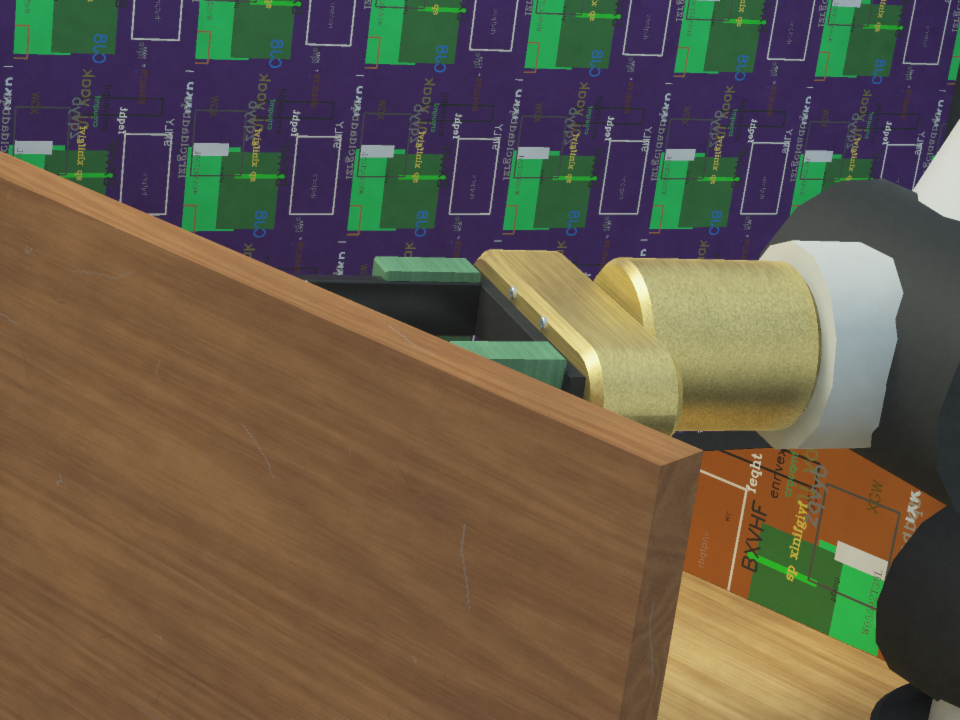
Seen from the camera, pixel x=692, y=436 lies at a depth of 1.167m.
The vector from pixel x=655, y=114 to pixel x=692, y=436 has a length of 0.184m.
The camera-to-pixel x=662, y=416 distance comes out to 0.787m.
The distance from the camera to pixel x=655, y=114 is 1.085m.
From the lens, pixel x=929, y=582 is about 1.118m away.
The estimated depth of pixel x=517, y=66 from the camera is 1.046m.
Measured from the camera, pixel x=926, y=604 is 1.118m away.
